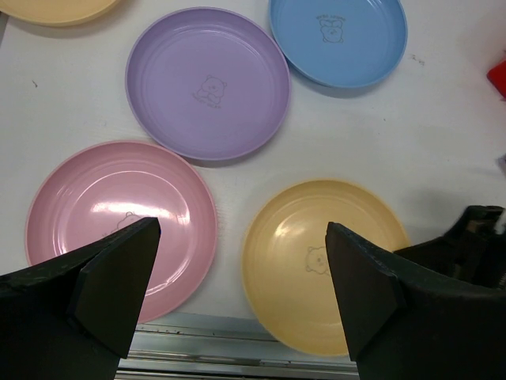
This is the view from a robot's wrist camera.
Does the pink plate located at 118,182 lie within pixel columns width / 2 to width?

no

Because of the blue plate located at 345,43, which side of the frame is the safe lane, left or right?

left

